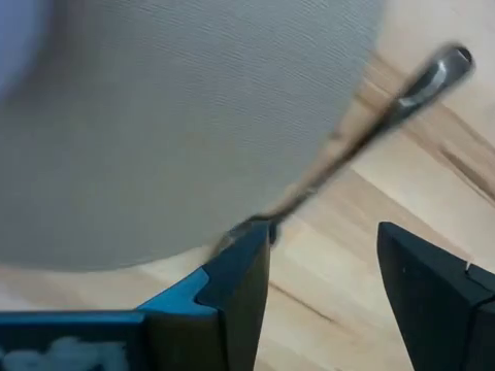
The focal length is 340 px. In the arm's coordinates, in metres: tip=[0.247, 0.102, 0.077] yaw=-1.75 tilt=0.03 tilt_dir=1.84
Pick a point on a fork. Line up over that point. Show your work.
Fork: at (363, 144)
Spot straight below the gripper: (322, 158)
Error right in the picture ≈ 0.023 m
Error up in the picture ≈ 0.007 m
Picture right, in the arm's axes = (cos(yaw), sin(yaw)) = (cos(-1.75), sin(-1.75)) = (-0.178, -0.984)
Picture up, in the arm's axes = (-sin(yaw), cos(yaw)) = (0.984, -0.178)
Move = error right * picture right + error up * picture up = 0.023 * (-0.178, -0.984) + 0.007 * (0.984, -0.178) = (0.003, -0.024) m
Target = tip + move = (0.247, 0.102) + (0.003, -0.024) = (0.250, 0.078) m
Distance to move = sqrt(0.003^2 + (-0.024)^2) = 0.024 m
Lined up to begin with (within 0.02 m)? 0.024 >= 0.02, so no
